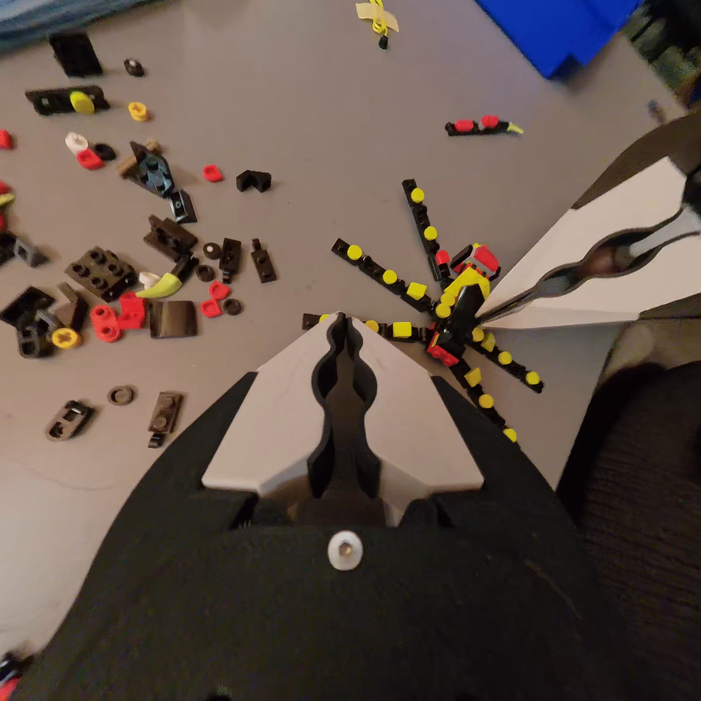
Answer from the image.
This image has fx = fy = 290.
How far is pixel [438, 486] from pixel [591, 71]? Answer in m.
0.500 m
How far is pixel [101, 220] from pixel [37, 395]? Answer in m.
0.079 m
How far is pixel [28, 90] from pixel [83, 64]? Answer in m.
0.027 m
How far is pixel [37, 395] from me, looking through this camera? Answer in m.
0.111 m
